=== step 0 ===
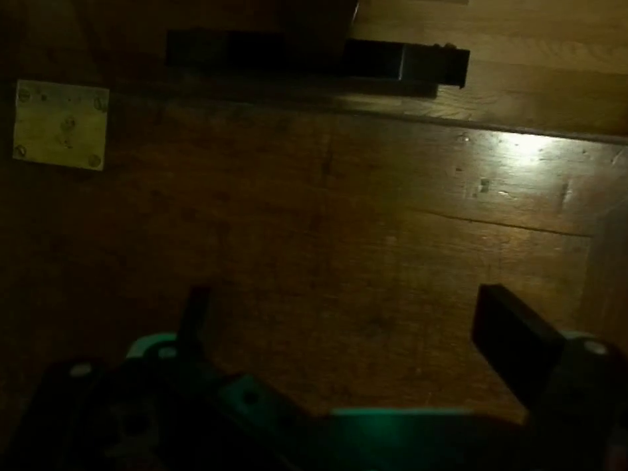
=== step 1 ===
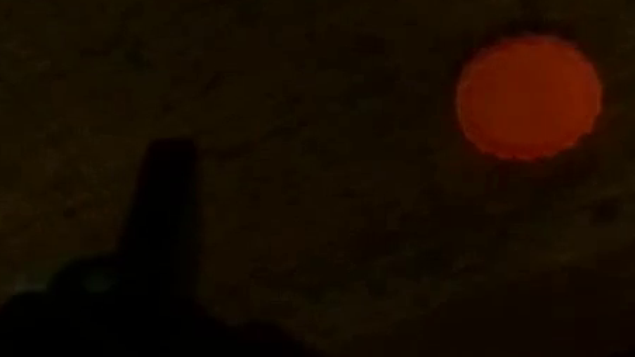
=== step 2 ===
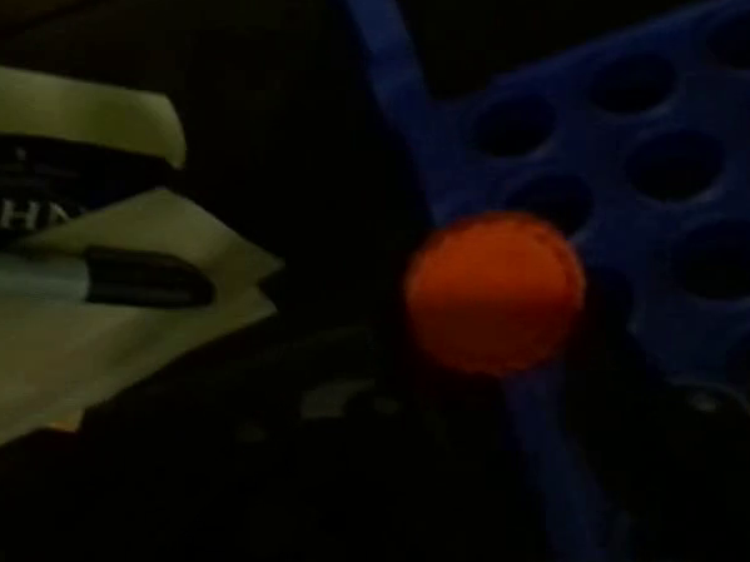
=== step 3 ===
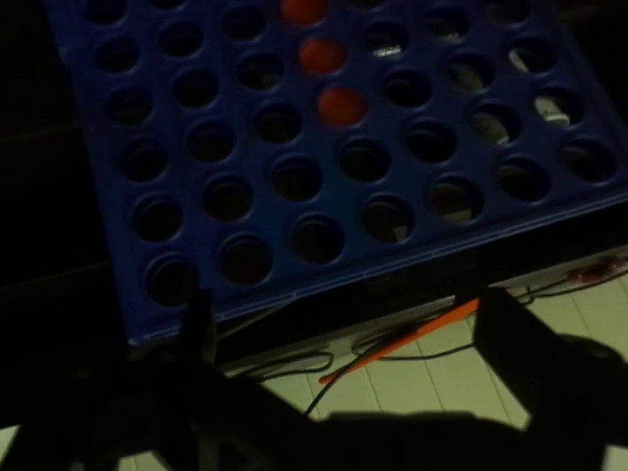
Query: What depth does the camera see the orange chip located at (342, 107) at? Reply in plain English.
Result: It's about 25.3 cm away.
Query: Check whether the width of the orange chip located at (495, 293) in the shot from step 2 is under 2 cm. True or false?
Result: false
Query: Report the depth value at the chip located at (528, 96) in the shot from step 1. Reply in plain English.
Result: Depth: 22.5 cm.
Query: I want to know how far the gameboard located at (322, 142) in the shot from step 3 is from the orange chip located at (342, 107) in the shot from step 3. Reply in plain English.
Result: About 2.4 cm apart.
